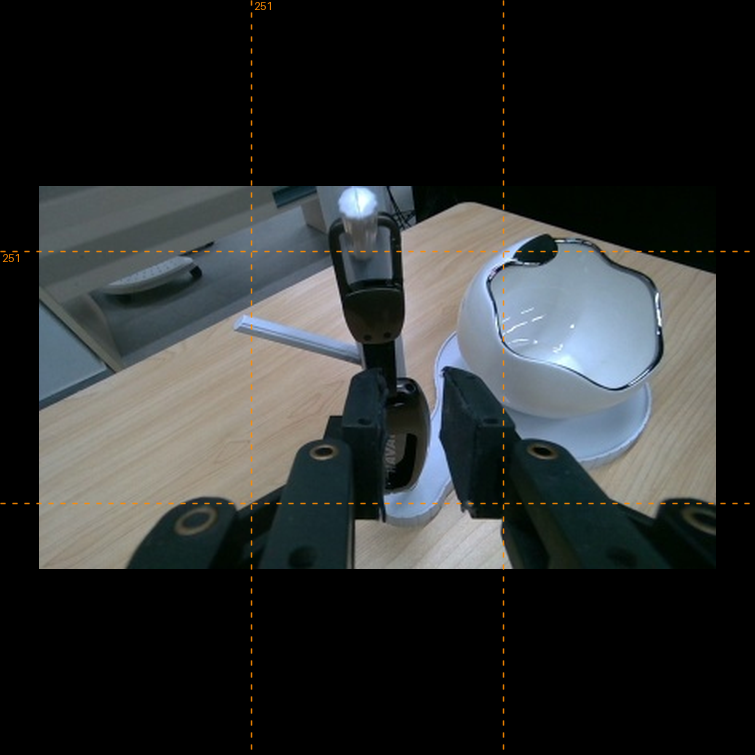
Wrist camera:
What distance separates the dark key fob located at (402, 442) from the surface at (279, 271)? Approx. 1.677 m.
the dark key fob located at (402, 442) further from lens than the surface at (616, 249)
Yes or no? No.
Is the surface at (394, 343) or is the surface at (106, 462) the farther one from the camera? The surface at (106, 462).
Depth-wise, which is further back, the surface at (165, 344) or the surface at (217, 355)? The surface at (165, 344).
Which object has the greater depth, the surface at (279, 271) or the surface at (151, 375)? The surface at (279, 271).
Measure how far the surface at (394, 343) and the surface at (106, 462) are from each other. Approx. 0.303 m.
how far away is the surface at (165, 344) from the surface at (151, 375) Approx. 1.198 m.
